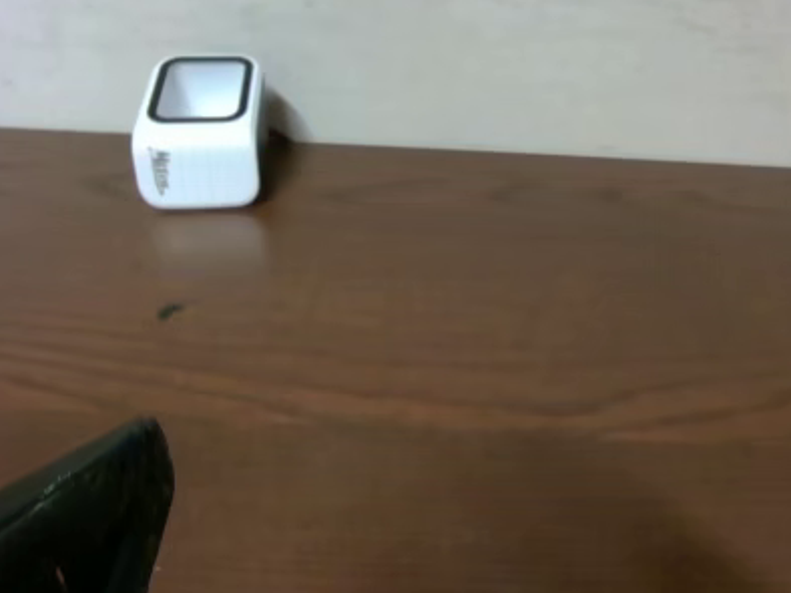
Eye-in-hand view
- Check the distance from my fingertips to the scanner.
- 433 mm
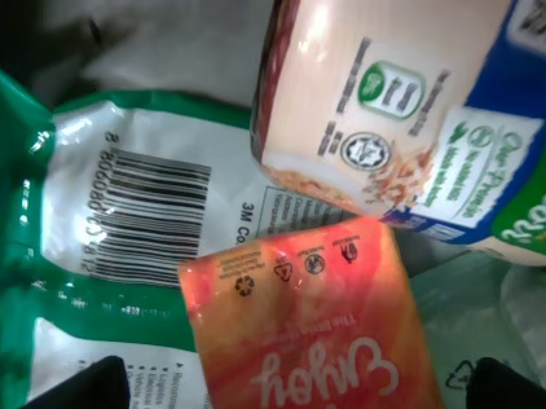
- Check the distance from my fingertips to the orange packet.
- 10 mm
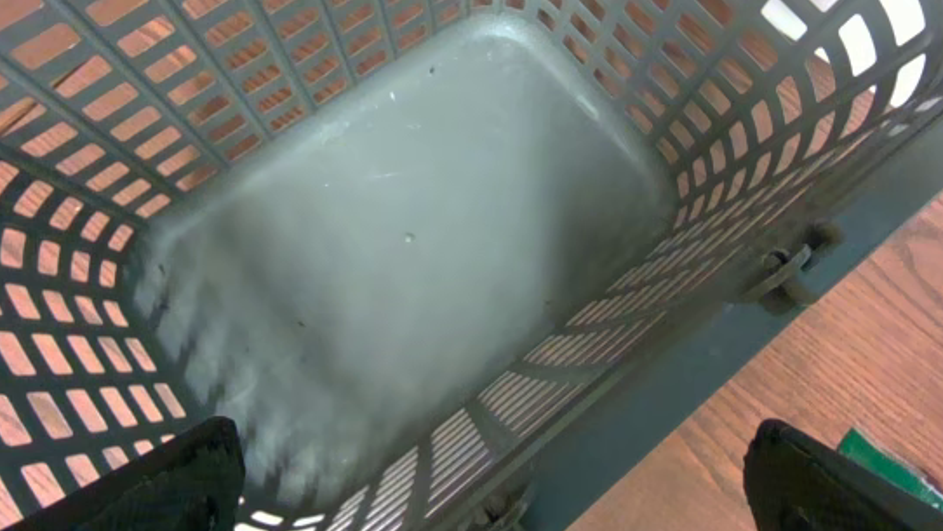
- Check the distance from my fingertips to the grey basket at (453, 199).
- 323 mm
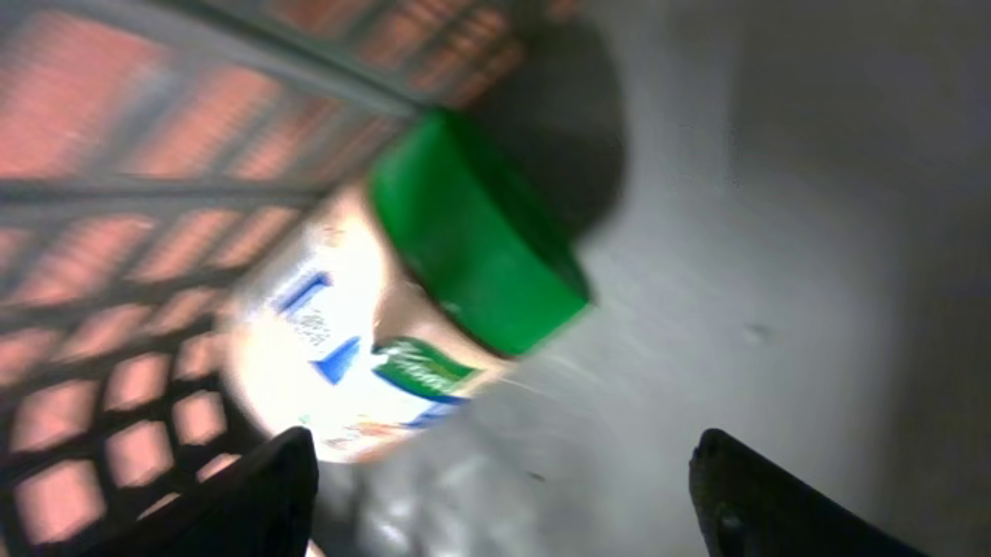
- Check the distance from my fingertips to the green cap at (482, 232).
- 45 mm
